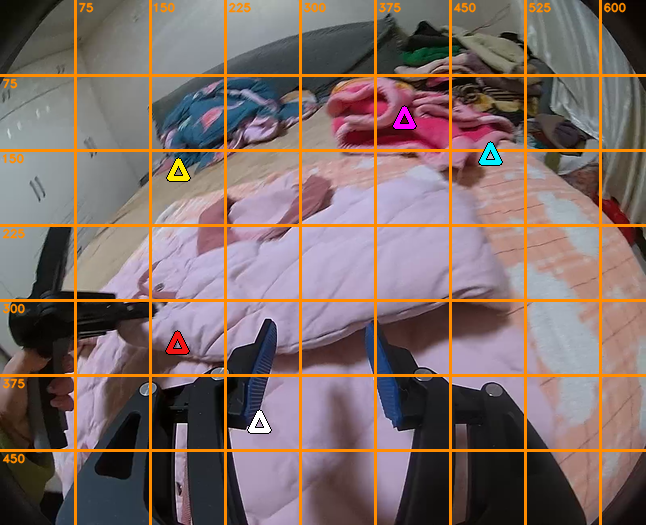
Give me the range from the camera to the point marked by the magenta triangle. Estimated at 49.6cm.
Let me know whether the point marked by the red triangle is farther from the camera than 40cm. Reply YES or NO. NO
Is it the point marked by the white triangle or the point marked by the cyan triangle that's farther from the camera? the point marked by the cyan triangle
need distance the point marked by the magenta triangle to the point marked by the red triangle It's about 62.0cm.
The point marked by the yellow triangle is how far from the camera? Roughly 127.3cm.
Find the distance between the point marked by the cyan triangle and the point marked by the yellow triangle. Around 157.2cm, point to point.
